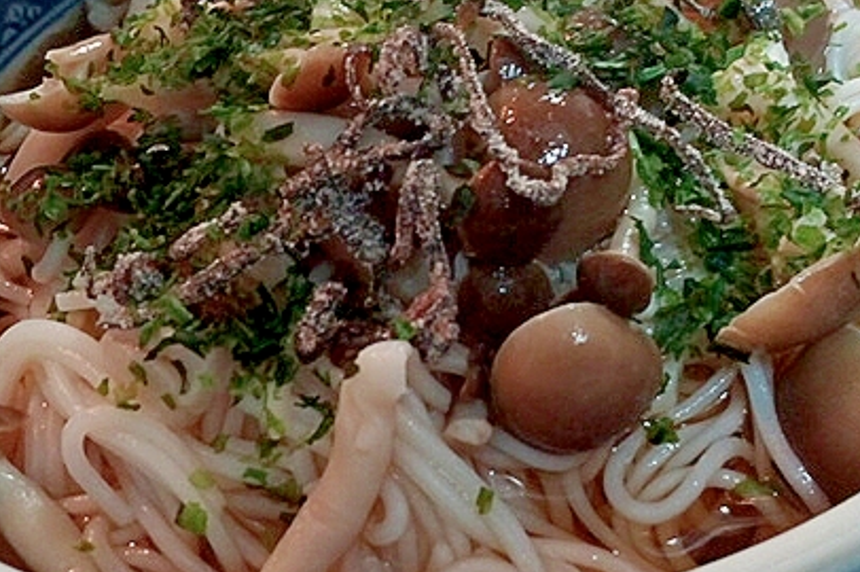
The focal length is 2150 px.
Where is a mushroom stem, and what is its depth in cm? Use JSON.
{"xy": [337, 488], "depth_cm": 24.8}
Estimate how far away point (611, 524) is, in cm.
26.1
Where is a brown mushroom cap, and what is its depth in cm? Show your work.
Location: (556, 143)
Opposite edges: (526, 79), (598, 238)
Size in pixels = √((598 - 526)² + (238 - 79)²) = 175 px
Actual size ≈ 2.0 cm
Depth = focal length × actual size / size in pixels = 2150 × 2.0 / 175 = 24.6 cm
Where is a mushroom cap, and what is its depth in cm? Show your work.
Location: (575, 378)
Opposite edges: (492, 399), (659, 354)
Size in pixels = √((659 - 492)² + (399 - 354)²) = 173 px
Actual size ≈ 2.0 cm
Depth = focal length × actual size / size in pixels = 2150 × 2.0 / 173 = 24.9 cm
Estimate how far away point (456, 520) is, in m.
0.256
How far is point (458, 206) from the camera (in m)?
0.249
